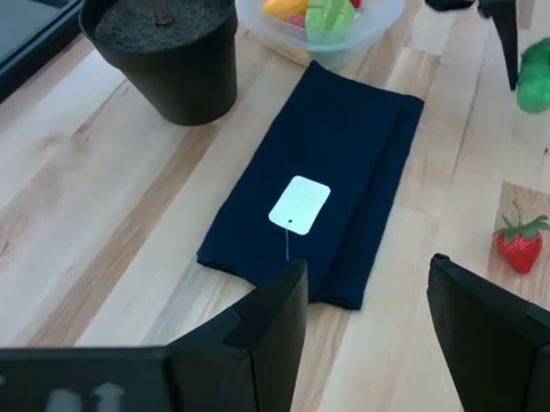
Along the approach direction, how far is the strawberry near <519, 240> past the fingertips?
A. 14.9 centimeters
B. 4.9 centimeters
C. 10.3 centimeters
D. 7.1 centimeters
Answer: A.
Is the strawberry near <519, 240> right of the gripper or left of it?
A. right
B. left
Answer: A.
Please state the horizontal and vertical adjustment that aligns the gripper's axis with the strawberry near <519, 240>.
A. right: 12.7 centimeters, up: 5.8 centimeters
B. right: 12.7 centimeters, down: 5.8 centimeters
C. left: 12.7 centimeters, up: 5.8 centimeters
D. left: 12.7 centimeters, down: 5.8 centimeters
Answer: B.
